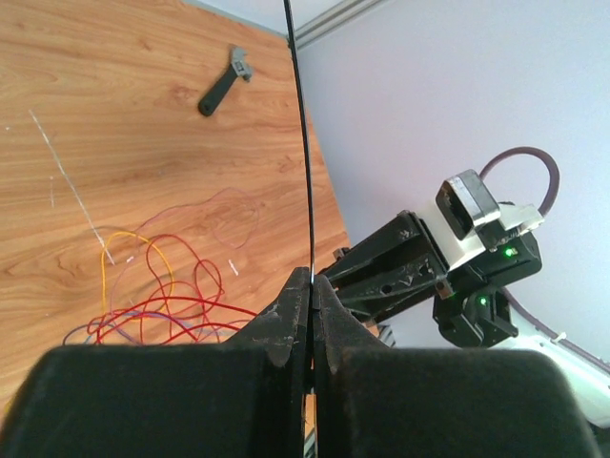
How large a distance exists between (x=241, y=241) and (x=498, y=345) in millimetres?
365

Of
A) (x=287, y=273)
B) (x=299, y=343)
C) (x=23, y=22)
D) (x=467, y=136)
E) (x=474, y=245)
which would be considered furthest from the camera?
(x=467, y=136)

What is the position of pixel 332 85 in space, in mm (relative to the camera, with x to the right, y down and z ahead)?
(49, -337, 853)

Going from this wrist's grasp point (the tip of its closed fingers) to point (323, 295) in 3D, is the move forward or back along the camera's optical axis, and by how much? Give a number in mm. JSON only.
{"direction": "back", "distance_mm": 34}

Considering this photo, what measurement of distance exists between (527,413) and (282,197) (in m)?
0.654

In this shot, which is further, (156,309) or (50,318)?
(156,309)

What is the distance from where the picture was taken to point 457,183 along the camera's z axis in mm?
271

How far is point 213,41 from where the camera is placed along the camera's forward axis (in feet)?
2.005

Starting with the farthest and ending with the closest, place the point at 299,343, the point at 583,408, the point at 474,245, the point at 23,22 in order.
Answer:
1. the point at 583,408
2. the point at 23,22
3. the point at 474,245
4. the point at 299,343

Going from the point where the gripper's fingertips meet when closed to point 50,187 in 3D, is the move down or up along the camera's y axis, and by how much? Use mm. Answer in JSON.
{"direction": "up", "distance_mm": 62}

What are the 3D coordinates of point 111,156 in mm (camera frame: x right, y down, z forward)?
(-225, -85, 415)

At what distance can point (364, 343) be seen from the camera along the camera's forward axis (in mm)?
79

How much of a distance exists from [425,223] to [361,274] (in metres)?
0.069

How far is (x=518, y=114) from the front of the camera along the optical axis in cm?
70.2

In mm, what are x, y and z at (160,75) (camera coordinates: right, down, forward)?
(-204, -212, 500)

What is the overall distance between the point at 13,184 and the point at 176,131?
21.6 centimetres

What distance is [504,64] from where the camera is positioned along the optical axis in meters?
0.695

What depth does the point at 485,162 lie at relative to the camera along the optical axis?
74.4cm

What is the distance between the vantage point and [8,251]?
31.6cm

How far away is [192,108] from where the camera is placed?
1.761 feet

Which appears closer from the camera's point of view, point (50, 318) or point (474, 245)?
point (474, 245)

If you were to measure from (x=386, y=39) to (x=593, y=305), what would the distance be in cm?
67.8

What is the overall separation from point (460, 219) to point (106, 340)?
0.349 m

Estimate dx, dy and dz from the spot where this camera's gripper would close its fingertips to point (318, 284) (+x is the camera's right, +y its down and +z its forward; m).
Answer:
(0.003, -0.001, -0.023)

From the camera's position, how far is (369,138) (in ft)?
2.755

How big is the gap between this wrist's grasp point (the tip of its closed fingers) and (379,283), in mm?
159

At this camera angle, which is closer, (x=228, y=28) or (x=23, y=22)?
(x=23, y=22)
